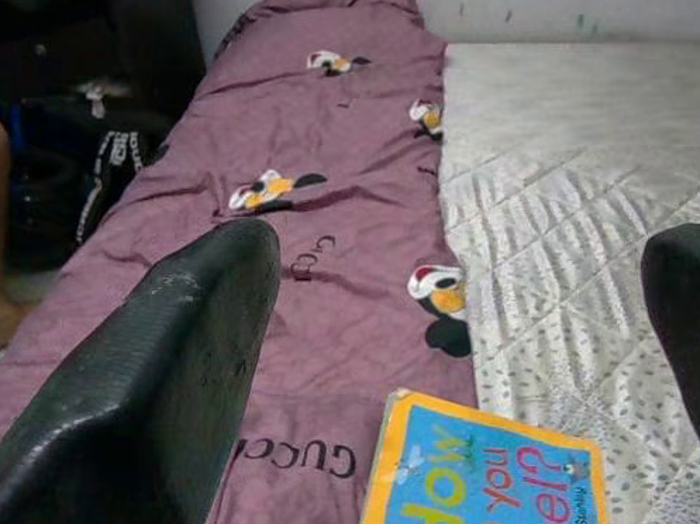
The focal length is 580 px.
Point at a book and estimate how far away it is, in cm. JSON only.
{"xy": [482, 483], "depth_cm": 44.5}
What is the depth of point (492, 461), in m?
0.463
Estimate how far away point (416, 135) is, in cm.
94.8
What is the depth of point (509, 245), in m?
0.734
